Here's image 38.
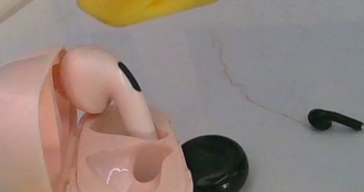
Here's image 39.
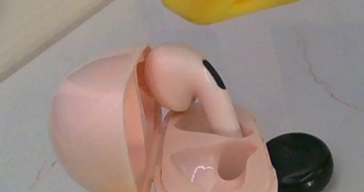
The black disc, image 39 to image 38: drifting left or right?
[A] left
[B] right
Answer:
[A]
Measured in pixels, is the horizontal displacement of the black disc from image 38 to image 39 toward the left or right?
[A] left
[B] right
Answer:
[B]
